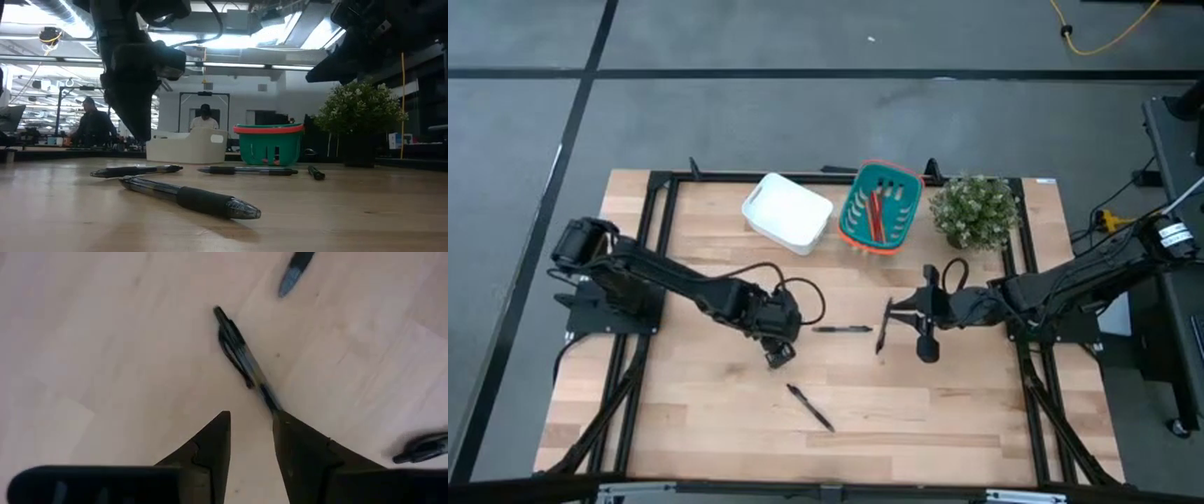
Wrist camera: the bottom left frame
What left-right and up-down translation of the end effector aligns it with the pen @ (241, 362), leaving depth alone? Give it in cm. Just the number. Count left and up as positive.
(+0.0, +1.7)
